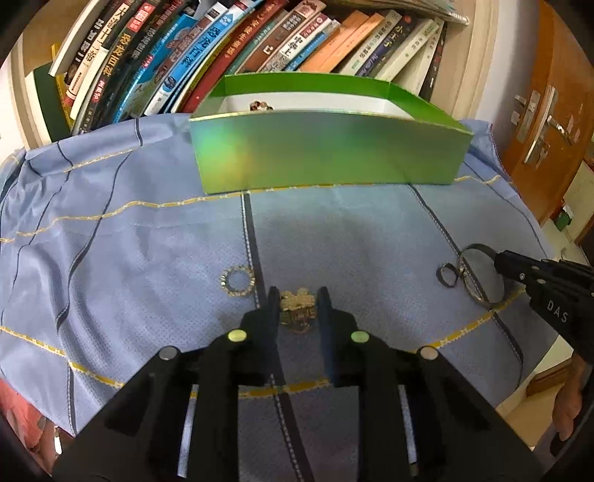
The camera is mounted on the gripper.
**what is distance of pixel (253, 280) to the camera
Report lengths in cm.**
Pixel (253, 280) sits about 14.2cm away.

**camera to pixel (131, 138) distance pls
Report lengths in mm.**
Approximately 263mm.

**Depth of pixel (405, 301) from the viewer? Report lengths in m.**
0.135m, roughly.

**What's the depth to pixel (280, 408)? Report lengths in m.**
It's roughly 0.092m from the lens.

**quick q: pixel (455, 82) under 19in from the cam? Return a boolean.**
true

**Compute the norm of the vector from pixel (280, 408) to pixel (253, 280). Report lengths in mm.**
The distance is about 80mm.

